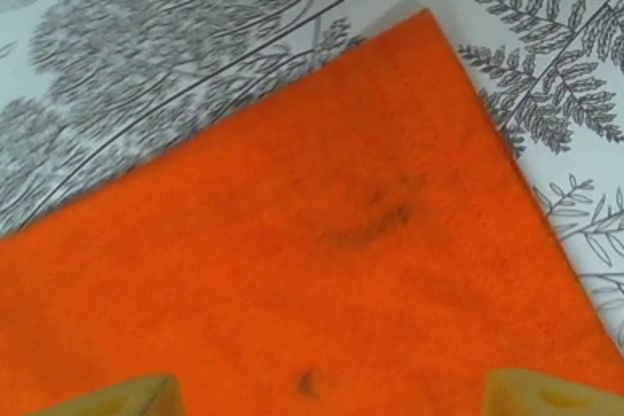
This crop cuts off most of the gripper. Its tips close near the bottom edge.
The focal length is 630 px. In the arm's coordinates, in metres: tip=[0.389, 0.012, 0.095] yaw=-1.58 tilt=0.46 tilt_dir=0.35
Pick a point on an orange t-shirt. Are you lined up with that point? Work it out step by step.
Orange t-shirt: at (257, 259)
Where the gripper would land: (377, 293)
Offset right in the picture: about -0.032 m
Offset up in the picture: about 0.009 m
Picture right, in the arm's axes = (cos(yaw), sin(yaw)) = (cos(-1.58), sin(-1.58)) = (-0.009, -1.000)
Picture up, in the arm's axes = (-sin(yaw), cos(yaw)) = (1.000, -0.009)
Move = offset right * picture right + offset up * picture up = -0.032 * (-0.009, -1.000) + 0.009 * (1.000, -0.009) = (0.009, 0.032) m
Goal = tip + move = (0.389, 0.012) + (0.009, 0.032) = (0.398, 0.044) m
Length of the move = sqrt(0.009^2 + 0.032^2) = 0.033 m
Lined up (within 0.02 m)? 0.033 >= 0.02, so no
